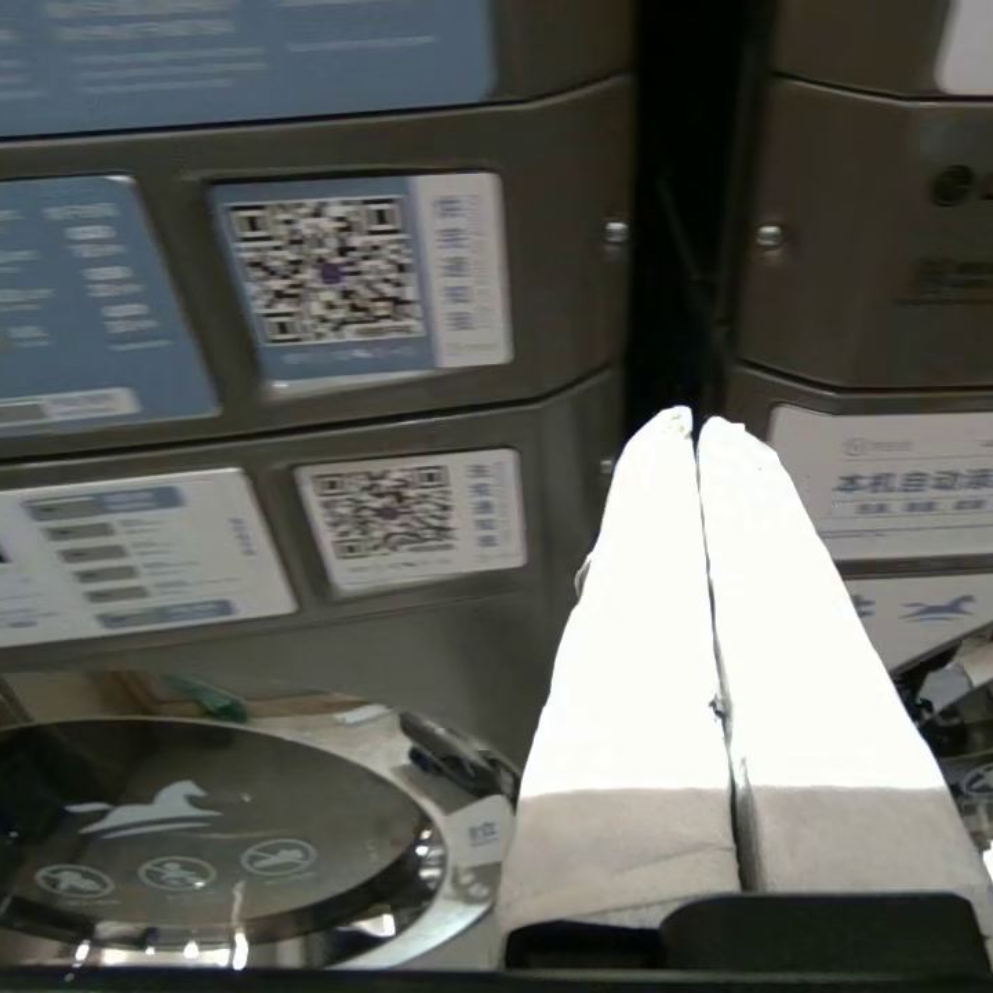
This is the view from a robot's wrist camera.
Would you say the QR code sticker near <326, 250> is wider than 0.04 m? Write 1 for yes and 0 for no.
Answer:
1
